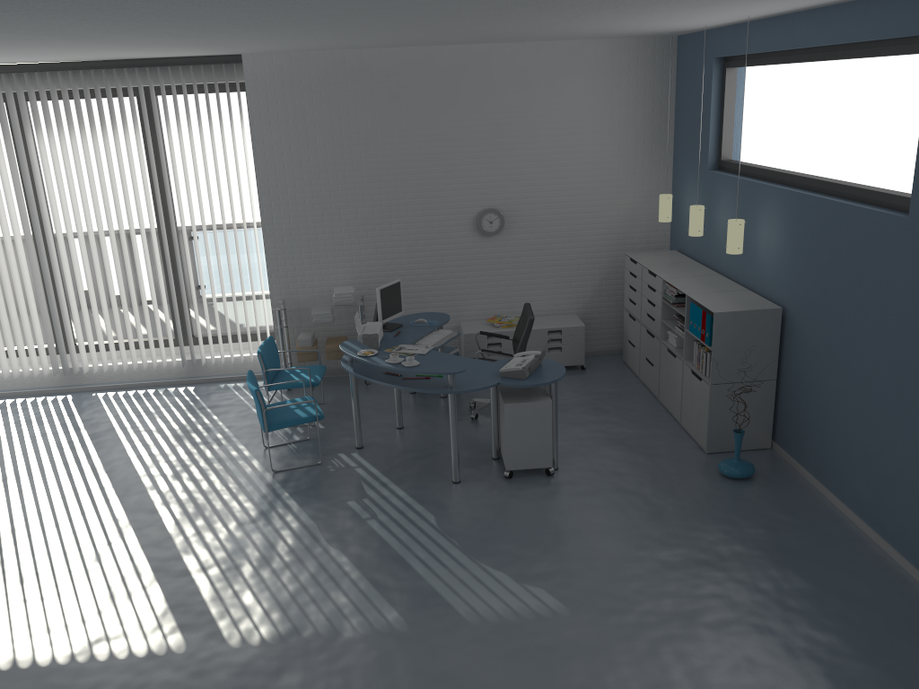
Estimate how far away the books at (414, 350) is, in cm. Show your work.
Edge pixels: (391, 349), (429, 350)
Actual size ~ 31.7 cm
Size in pixels = sqrt((429 - 391)**2 + (350 - 349)**2) = 38 px
Focal length ~ 800 px
Distance from the camera = focal length * actual size / size in pixels = 800 * 31.7 / 38 = 667.4 cm
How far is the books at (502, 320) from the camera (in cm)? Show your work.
Edge pixels: (486, 319), (519, 319)
Actual size ~ 32.8 cm
Size in pixels = 519 - 486 = 33 px
Distance from the camera = focal length * actual size / size in pixels = 800 * 32.8 / 33 = 795.2 cm
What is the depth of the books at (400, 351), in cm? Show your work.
Edge pixels: (386, 352), (418, 348)
Actual size ~ 26.8 cm
Size in pixels = sqrt((418 - 386)**2 + (352 - 348)**2) = 32 px
Distance from the camera = focal length * actual size / size in pixels = 800 * 26.8 / 32 = 670.0 cm
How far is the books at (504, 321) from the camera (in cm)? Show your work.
Edge pixels: (489, 320), (518, 320)
Actual size ~ 30.1 cm
Size in pixels = 518 - 489 = 29 px
Distance from the camera = focal length * actual size / size in pixels = 800 * 30.1 / 29 = 830.3 cm
